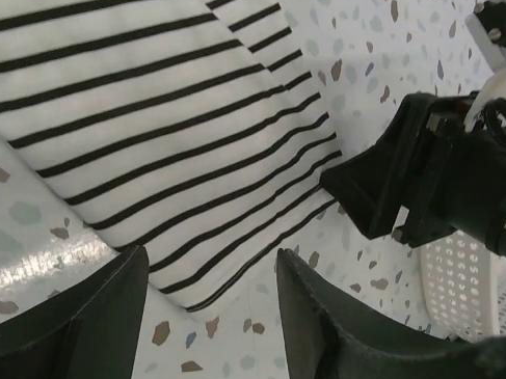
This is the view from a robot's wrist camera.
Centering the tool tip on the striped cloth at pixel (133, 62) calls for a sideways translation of 5 cm left.
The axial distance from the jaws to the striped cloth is 12 cm.
